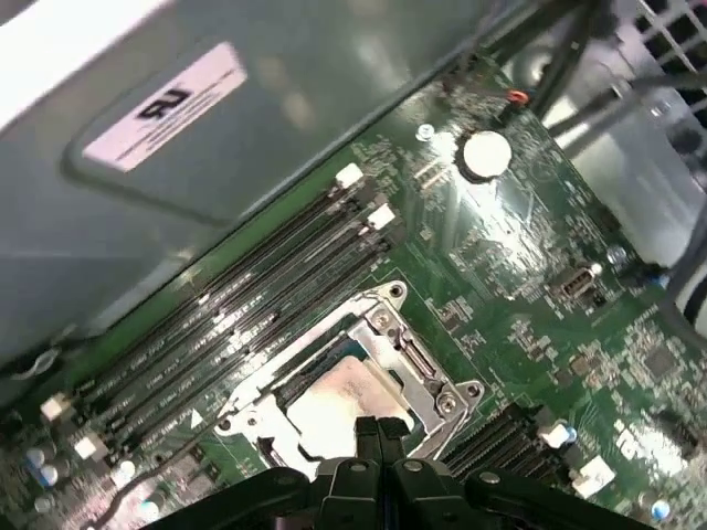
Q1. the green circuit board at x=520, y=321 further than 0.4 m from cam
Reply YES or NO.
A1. NO.

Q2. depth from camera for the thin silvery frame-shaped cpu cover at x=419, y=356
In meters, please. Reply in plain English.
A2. The thin silvery frame-shaped cpu cover at x=419, y=356 sits 0.185 m from the camera.

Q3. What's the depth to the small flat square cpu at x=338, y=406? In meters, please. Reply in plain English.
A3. The range from the camera to the small flat square cpu at x=338, y=406 is 0.183 m.

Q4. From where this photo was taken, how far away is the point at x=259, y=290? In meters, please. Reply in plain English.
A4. From the lens, the point at x=259, y=290 is about 0.187 m away.

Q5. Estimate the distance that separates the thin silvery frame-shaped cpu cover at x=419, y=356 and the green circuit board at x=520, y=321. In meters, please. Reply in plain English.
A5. A straight line from the thin silvery frame-shaped cpu cover at x=419, y=356 to the green circuit board at x=520, y=321 would be 0.049 m long.

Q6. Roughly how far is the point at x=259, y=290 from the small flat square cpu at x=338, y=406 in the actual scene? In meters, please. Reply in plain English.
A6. From the point at x=259, y=290 to the small flat square cpu at x=338, y=406 it is 0.059 m.

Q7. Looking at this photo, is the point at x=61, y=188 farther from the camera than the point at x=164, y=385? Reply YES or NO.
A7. NO.

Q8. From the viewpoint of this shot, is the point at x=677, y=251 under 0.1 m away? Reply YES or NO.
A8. NO.

